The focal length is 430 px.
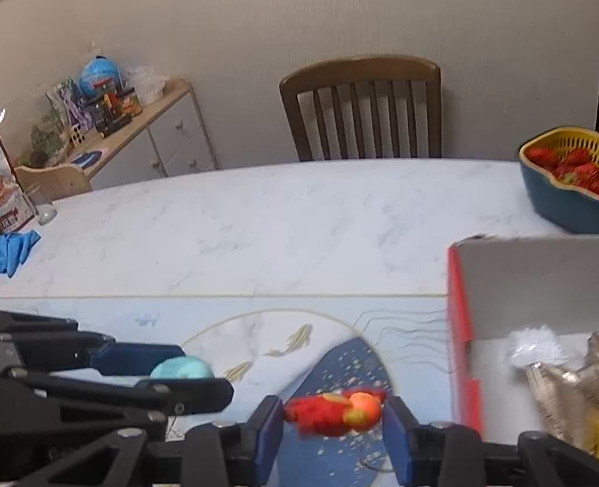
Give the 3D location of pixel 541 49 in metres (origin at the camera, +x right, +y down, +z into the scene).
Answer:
(0.681, -0.599, 1.030)

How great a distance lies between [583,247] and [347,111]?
1.054m

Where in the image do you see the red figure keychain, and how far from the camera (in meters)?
(333, 414), 0.132 meters

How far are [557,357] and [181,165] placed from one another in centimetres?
119.4

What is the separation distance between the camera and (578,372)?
25.9 centimetres

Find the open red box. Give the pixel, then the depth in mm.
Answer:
(461,351), 245 mm

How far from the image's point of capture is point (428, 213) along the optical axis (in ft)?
1.735

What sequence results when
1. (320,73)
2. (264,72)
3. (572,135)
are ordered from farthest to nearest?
(264,72)
(320,73)
(572,135)

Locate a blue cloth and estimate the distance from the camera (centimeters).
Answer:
(7,253), 68.9 centimeters

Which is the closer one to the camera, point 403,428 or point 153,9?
point 403,428

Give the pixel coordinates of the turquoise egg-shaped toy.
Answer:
(183, 368)

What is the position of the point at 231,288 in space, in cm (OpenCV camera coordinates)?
(-7.9, 5.1, 49.5)

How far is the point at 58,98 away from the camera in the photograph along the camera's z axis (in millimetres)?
1117

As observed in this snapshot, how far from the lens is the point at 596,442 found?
0.233 m

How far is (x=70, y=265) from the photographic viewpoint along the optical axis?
0.641 metres

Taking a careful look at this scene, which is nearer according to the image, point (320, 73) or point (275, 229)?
point (275, 229)

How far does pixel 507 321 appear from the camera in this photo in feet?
1.108

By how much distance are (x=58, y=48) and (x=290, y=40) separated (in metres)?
0.754

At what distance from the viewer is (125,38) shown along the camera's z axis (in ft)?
4.135

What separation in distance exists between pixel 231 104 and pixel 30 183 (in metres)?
0.693

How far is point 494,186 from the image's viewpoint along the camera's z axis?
550 mm
